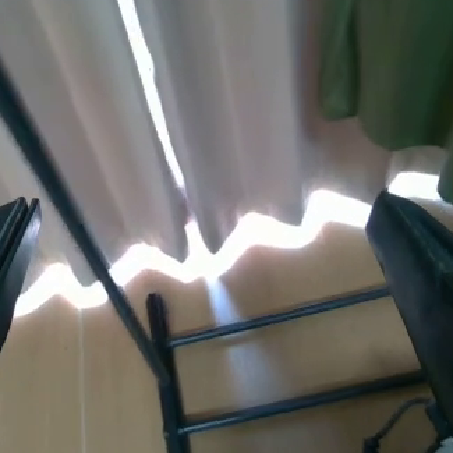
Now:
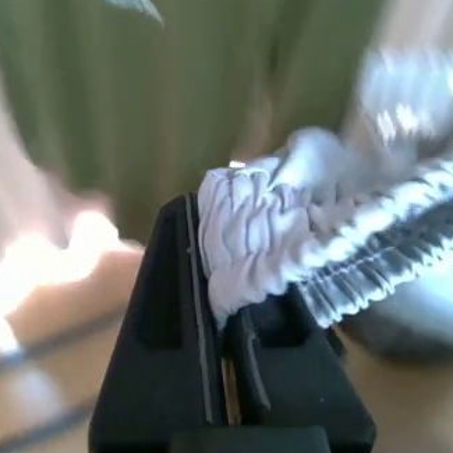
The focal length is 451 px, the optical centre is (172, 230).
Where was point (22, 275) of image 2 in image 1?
[244, 244]
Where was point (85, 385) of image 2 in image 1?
[311, 368]
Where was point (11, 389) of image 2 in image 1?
[230, 359]
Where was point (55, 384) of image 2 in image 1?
[277, 361]
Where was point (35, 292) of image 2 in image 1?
[254, 263]
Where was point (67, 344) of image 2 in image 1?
[290, 322]
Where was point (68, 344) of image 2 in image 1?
[291, 322]
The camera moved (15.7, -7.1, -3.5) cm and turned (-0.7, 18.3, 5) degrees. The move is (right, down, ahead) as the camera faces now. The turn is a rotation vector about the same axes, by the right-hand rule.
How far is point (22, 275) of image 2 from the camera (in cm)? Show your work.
Same point in image 1: (244, 244)
Lens distortion: small
Corrected for the turn = (244, 244) rotated by (0.7, -18.3, -5) degrees = (100, 238)
Parallax in x = 100 − 22 = 78 px
Pixels from centre = 100 − 172 = -72 px
Depth = (focal length × move right − pixels from centre × move ahead) ÷ parallax = (451 × 15.7 − (-72) × (-3.5)) ÷ 78 = (7080.7 − 252) ÷ 78 = 6828.7 ÷ 78 = 87.5 cm
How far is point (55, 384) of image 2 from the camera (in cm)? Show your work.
Same point in image 1: (277, 361)
Lens distortion: small
Corrected for the turn = (277, 361) rotated by (0.7, -18.3, -5) degrees = (142, 349)
Parallax in x = 142 − 55 = 87 px
Pixels from centre = 142 − 172 = -30 px
Depth = (focal length × move right − pixels from centre × move ahead) ÷ parallax = (451 × 15.7 − (-30) × (-3.5)) ÷ 87 = (7080.7 − 105) ÷ 87 = 6975.7 ÷ 87 = 80.2 cm
